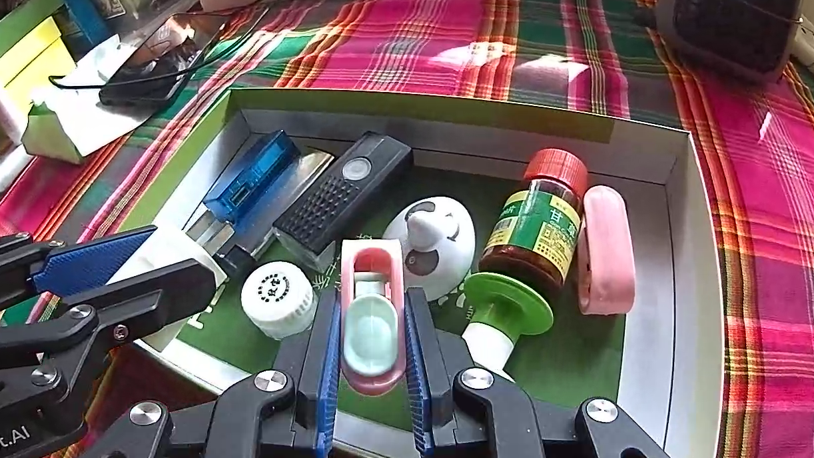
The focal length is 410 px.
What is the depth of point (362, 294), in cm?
11.8
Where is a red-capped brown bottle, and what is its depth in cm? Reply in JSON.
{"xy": [542, 216], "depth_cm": 13.3}
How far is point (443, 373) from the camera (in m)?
0.080
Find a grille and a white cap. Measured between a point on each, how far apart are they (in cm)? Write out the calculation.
Grille: at (344, 191), depth ≈ 17.0 cm
White cap: at (276, 299), depth ≈ 14.7 cm
Gap across the image ≈ 4.7 cm
Depth gap = 17.0 - 14.7 = 2.3 cm
Distance = sqrt(gap across the image^2 + depth gap^2) = sqrt(4.7^2 + 2.3^2) = 5.2 cm
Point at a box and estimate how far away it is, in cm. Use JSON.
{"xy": [437, 139], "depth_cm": 19.5}
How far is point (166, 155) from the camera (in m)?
0.254
